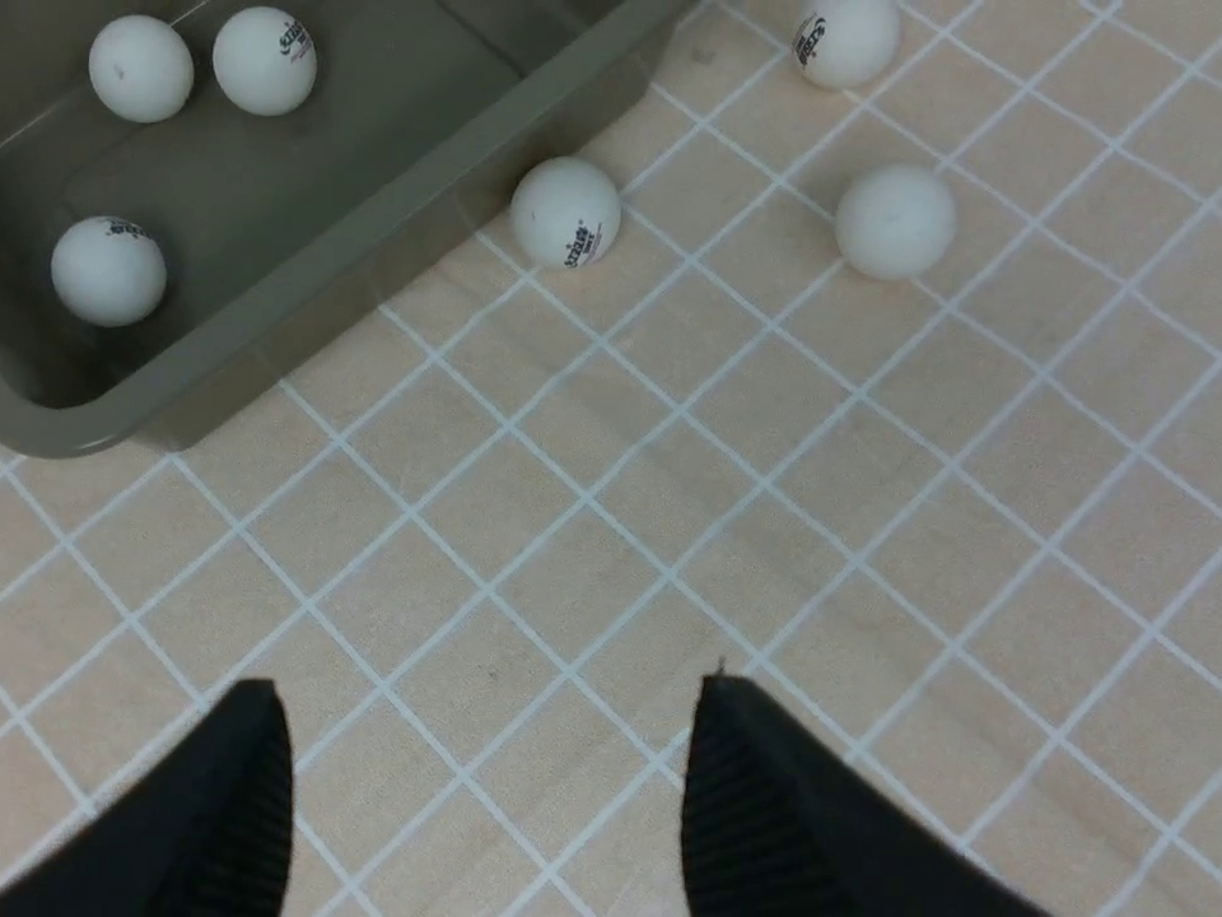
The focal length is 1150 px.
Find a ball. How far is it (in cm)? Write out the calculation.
Location: (894, 214)
Endpoints: (890, 166), (901, 279)
Size in the image = √((901 − 890)² + (279 − 166)²) = 114 px
Real size ≈ 3.9 cm
Depth = focal length × real size / size in the image = 1150 × 3.9 / 114 = 39.3 cm
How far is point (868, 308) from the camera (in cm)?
42.0
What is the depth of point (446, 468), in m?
0.411
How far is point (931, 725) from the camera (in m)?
0.364
